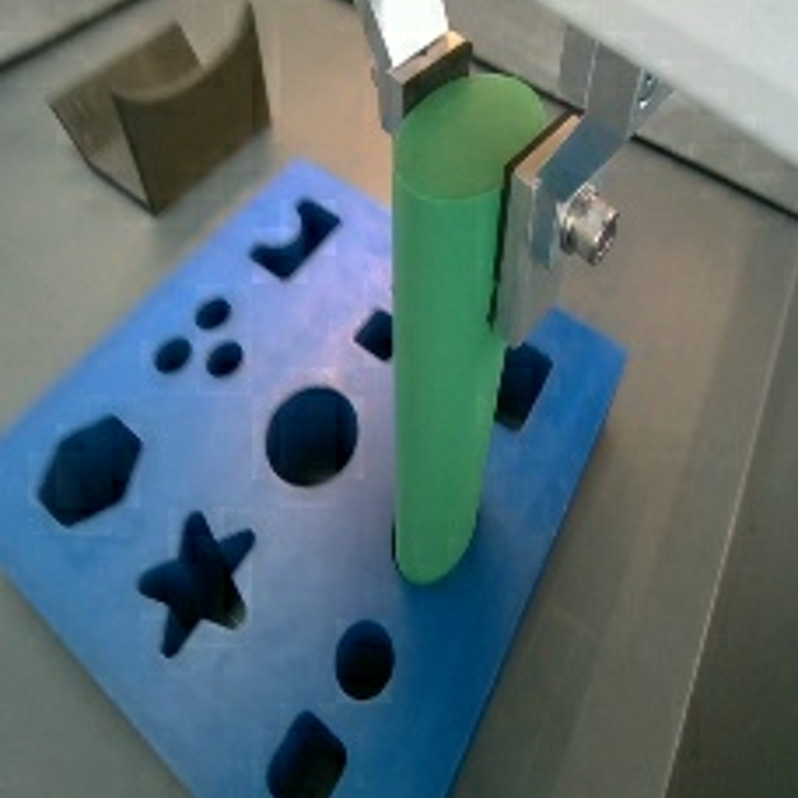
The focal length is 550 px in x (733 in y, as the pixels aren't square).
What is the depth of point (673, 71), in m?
0.071
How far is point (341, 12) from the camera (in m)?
0.567
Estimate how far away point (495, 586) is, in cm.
22.4
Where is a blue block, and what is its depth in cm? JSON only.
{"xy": [201, 509], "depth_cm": 23.5}
